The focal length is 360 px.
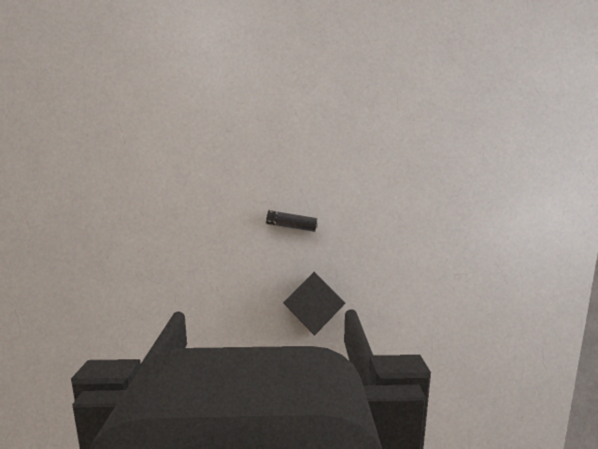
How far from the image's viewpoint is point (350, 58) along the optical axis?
414 millimetres

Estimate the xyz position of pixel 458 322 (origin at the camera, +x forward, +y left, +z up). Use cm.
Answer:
(34.8, -15.4, -9.4)

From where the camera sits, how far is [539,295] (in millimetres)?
357

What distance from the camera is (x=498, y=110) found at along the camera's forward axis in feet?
1.324

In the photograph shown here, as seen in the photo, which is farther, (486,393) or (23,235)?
(23,235)

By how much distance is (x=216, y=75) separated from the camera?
40.4 centimetres

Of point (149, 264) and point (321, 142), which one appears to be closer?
point (149, 264)

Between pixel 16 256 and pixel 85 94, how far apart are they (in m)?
0.184

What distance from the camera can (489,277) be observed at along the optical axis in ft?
1.179

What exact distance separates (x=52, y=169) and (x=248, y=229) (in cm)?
21.3

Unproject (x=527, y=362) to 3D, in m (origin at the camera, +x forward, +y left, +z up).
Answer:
(0.341, -0.216, -0.130)

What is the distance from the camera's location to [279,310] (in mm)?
346

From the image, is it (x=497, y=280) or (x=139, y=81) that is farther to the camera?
(x=139, y=81)

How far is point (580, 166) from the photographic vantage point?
1.280 feet

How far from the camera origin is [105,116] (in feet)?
1.276

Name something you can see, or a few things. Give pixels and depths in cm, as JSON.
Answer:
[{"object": "block", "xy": [314, 303], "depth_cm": 31.1}, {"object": "battery", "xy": [291, 221], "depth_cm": 35.3}]

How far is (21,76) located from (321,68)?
1.089ft

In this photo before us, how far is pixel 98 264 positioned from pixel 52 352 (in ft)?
0.285
